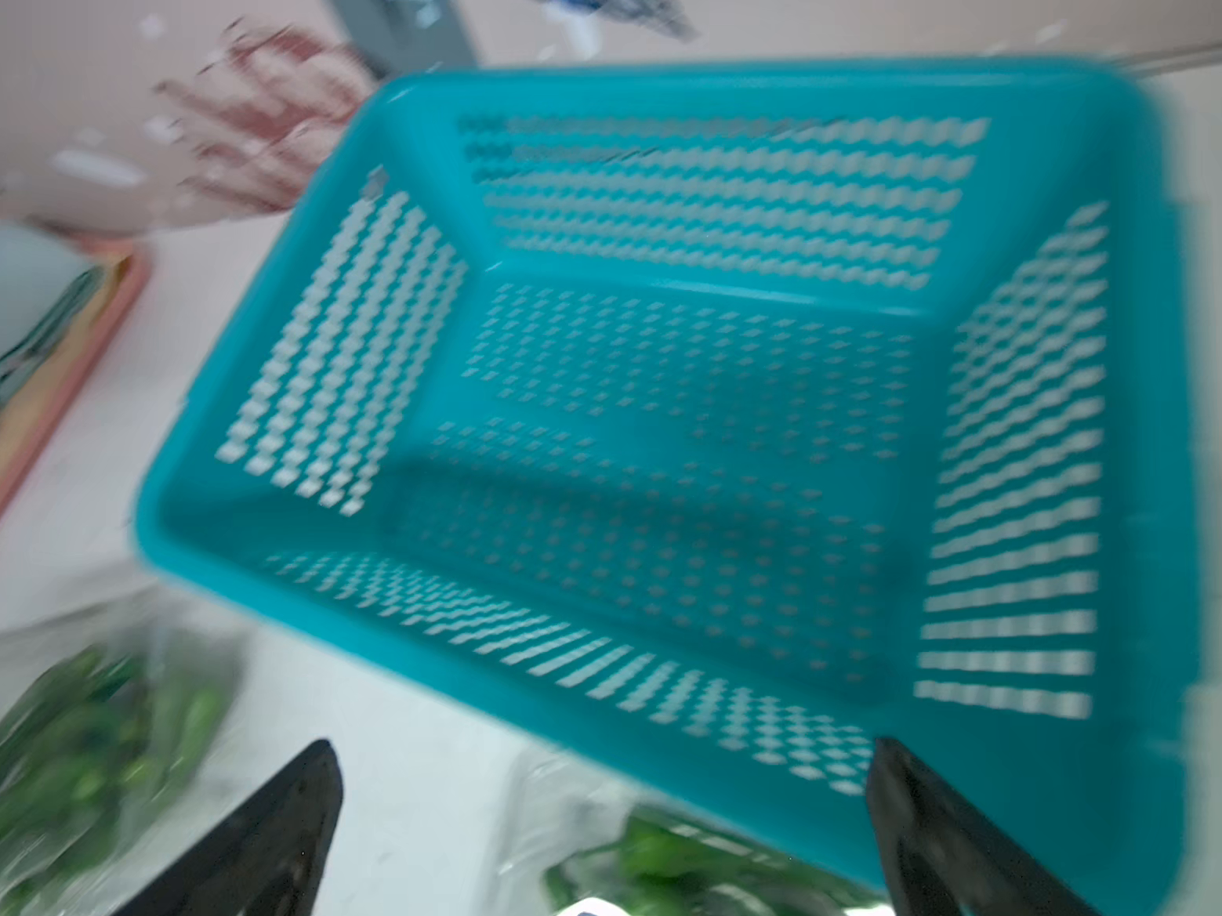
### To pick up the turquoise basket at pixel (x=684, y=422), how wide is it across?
Roughly 25.3 centimeters.

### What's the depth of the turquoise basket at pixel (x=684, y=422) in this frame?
The turquoise basket at pixel (x=684, y=422) sits about 28.8 centimeters away.

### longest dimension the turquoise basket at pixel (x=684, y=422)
It's about 35.6 centimeters long.

